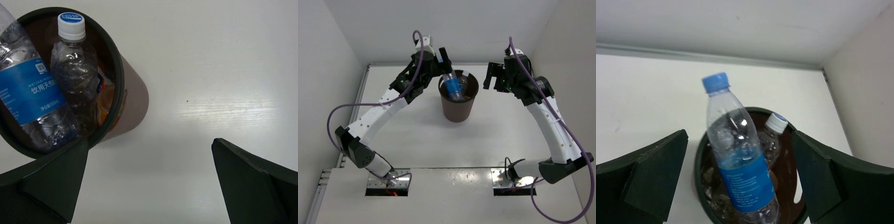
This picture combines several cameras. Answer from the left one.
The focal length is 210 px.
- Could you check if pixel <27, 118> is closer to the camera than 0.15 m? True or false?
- false
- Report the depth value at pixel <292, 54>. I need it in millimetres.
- 435 mm
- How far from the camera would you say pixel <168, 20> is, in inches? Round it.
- 19 in
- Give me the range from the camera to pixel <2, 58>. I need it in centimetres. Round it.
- 24 cm
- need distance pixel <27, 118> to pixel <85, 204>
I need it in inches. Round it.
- 13 in
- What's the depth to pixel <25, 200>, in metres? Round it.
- 0.08 m
